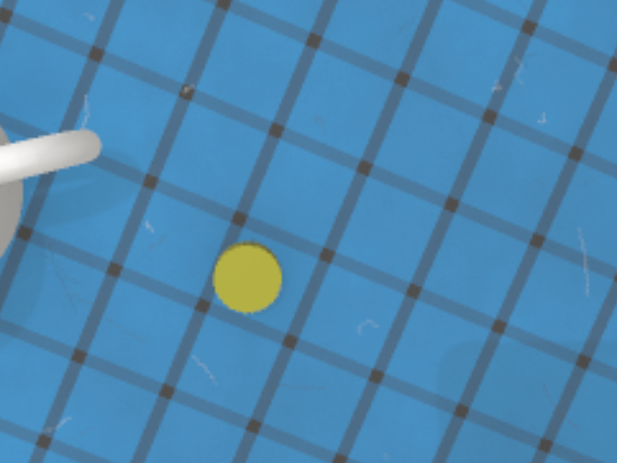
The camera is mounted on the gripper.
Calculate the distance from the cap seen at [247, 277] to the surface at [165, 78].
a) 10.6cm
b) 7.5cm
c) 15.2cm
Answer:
b
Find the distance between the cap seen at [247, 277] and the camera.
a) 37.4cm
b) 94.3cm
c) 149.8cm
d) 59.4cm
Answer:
a
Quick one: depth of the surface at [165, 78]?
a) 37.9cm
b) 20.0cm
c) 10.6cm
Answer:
a
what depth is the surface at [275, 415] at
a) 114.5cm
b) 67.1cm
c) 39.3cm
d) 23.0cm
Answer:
c
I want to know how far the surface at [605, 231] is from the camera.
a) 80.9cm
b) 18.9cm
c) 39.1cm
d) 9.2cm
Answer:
c
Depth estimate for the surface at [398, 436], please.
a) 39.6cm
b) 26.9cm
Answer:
a
